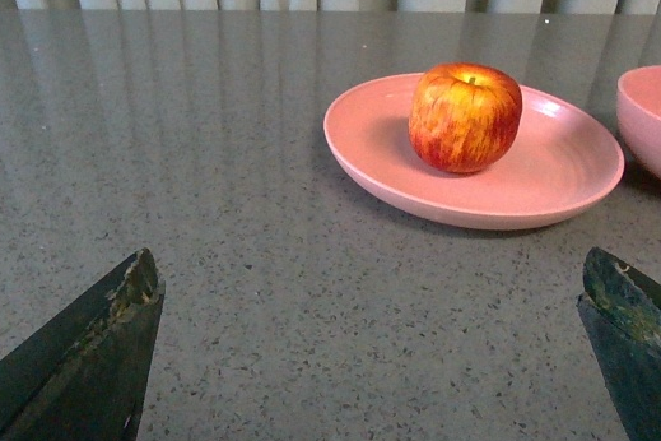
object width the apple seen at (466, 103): 65 mm
